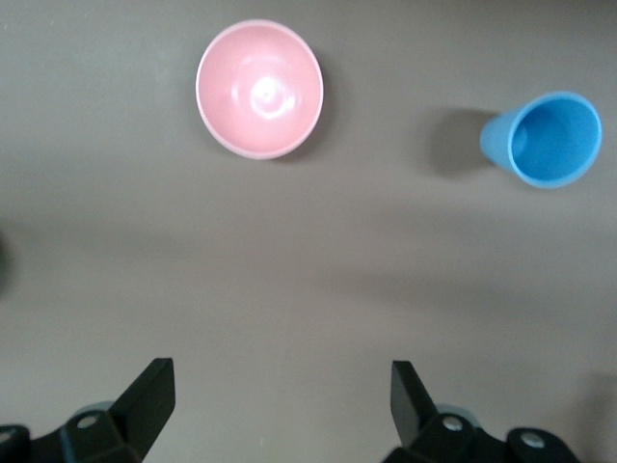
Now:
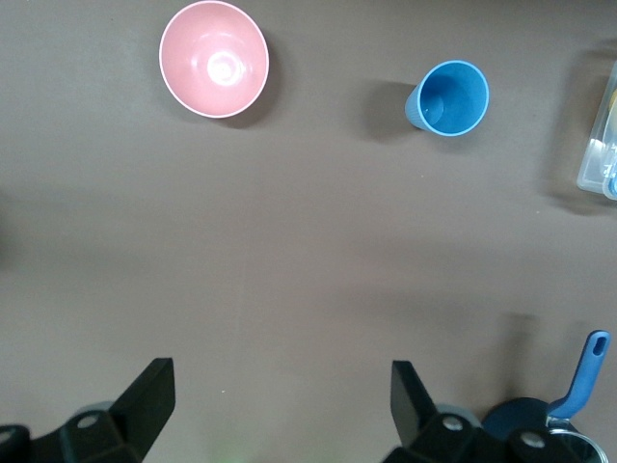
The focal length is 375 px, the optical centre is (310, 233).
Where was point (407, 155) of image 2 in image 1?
[479, 194]
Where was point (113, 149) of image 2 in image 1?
[144, 187]
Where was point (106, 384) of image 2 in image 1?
hidden
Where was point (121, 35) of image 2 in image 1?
[152, 59]
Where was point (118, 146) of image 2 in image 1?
[149, 183]
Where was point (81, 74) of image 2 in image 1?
[108, 104]
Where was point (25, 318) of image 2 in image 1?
[55, 361]
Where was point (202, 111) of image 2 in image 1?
[243, 147]
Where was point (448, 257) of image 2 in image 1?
[522, 308]
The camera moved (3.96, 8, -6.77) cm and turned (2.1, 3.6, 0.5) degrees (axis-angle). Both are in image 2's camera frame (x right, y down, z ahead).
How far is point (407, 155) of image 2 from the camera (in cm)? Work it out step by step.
Match in image 1: (479, 194)
Lens distortion: small
Corrected for the turn = (479, 194) rotated by (-2.1, -3.6, -0.5) degrees = (451, 207)
Disparity in y = 207 - 155 = 52 px
Pixels from centre = 207 - 233 = -26 px
Depth = (focal length * move down - pixels from centre * move ahead) / disparity = (375 * 8 - (-26) * (-6.77)) / 52 = (3000 - 176.02) / 52 = 2823.98 / 52 = 54.3 cm
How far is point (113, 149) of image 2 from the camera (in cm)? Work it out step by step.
Match in image 1: (144, 187)
Lens distortion: small
Corrected for the turn = (144, 187) rotated by (-2.1, -3.6, -0.5) degrees = (115, 201)
Disparity in y = 201 - 149 = 52 px
Pixels from centre = 201 - 233 = -32 px
Depth = (focal length * move down - pixels from centre * move ahead) / disparity = (375 * 8 - (-32) * (-6.77)) / 52 = (3000 - 216.64) / 52 = 2783.36 / 52 = 53.5 cm
